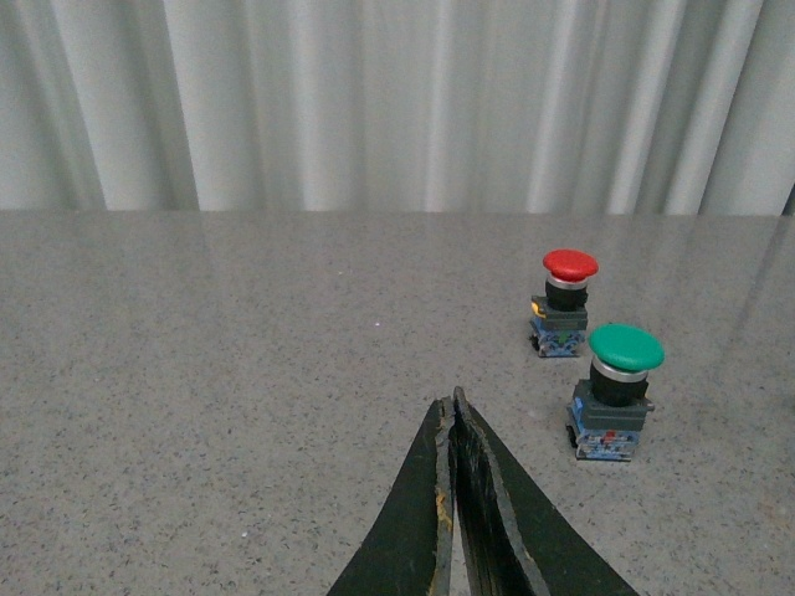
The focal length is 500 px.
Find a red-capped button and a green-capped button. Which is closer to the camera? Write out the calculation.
Red-capped button: pixel (569, 266), depth ~ 34.3 cm
Green-capped button: pixel (622, 347), depth ~ 26.1 cm
Depths: 26.1 < 34.3
Answer: green-capped button
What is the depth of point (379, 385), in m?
0.34
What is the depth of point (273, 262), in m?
0.52
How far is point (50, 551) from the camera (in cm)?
23.3
